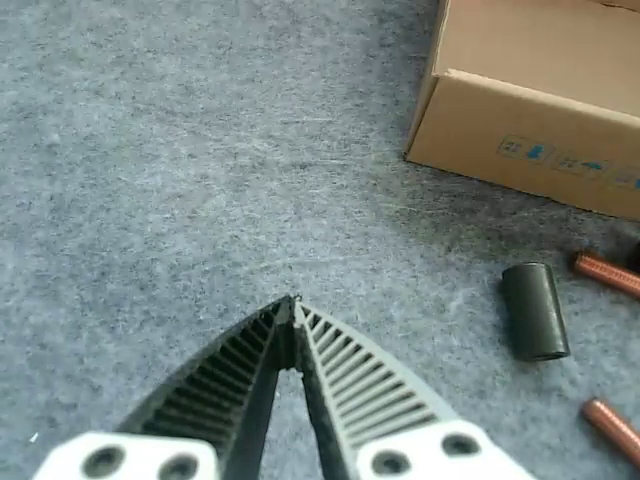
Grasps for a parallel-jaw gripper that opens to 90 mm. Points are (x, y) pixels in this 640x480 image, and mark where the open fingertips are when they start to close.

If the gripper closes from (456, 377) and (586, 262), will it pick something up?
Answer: No

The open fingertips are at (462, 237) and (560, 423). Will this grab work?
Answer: No

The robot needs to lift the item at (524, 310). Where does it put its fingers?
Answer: [[479, 315], [574, 316]]

